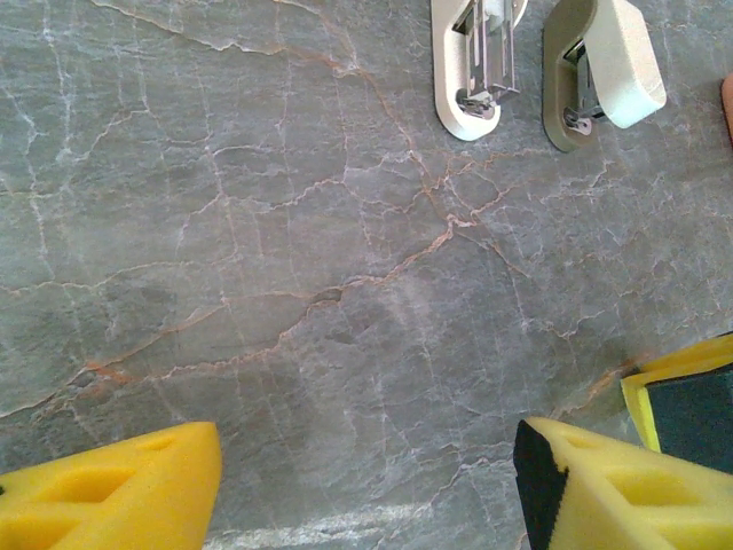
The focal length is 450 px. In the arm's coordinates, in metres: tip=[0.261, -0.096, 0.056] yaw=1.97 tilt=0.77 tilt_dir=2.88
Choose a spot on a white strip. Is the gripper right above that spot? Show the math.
White strip: at (349, 526)
Where the gripper would land: (286, 410)
Gap right in the picture ~ 0.021 m
Gap up in the picture ~ -0.037 m
Picture right, in the arm's axes = (cos(yaw), sin(yaw)) = (cos(1.97), sin(1.97)) = (-0.389, 0.921)
Picture up, in the arm's axes = (-sin(yaw), cos(yaw)) = (-0.921, -0.389)
Move = gap right * picture right + gap up * picture up = 0.021 * (-0.389, 0.921) + (-0.037) * (-0.921, -0.389) = (0.026, 0.034) m
New position = tip + move = (0.261, -0.096) + (0.026, 0.034) = (0.287, -0.062) m
Length of the move = sqrt(0.026**2 + 0.034**2) = 0.043 m
Lined up (within 0.02 m)? 0.043 >= 0.02, so no
